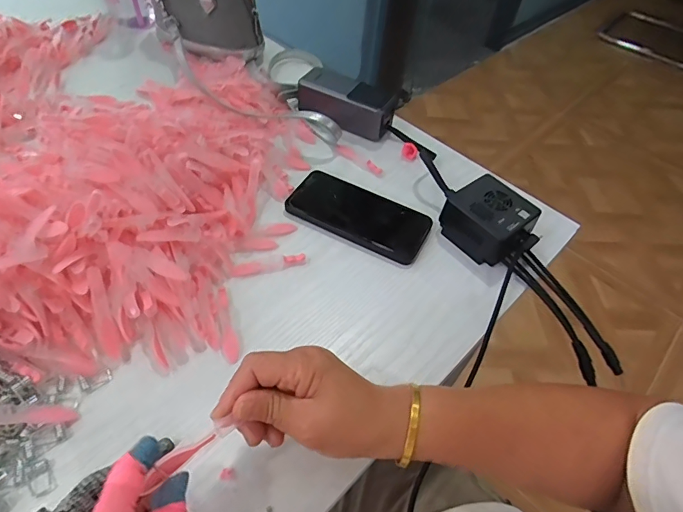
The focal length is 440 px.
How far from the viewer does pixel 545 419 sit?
30.9cm

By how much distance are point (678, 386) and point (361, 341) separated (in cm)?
149.6

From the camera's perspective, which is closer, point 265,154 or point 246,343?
point 246,343

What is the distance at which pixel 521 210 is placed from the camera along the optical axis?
18.30 inches

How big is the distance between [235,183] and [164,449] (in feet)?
0.95

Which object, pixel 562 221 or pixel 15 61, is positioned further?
pixel 15 61

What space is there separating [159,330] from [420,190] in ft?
1.09

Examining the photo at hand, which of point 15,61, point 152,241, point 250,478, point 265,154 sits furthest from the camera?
point 15,61

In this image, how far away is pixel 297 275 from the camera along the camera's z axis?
1.466 feet

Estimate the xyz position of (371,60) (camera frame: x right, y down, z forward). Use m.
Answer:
(0.118, -0.771, 1.720)

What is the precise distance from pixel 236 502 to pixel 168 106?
499mm

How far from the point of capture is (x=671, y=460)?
275 mm

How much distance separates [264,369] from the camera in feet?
0.92

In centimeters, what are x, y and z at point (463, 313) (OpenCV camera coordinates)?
(12.1, 5.7, 43.4)

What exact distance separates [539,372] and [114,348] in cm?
121.5

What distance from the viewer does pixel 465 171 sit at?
1.935 ft

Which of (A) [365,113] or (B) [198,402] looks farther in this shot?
(A) [365,113]

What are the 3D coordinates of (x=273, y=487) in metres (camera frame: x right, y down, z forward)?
(-0.050, 0.169, 0.320)

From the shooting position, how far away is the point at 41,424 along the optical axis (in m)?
0.33

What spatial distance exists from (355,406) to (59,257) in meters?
0.30

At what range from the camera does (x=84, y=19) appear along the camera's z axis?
0.75 meters

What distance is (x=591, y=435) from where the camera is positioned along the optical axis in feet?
1.00

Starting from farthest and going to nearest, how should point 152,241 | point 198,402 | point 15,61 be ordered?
point 15,61, point 152,241, point 198,402
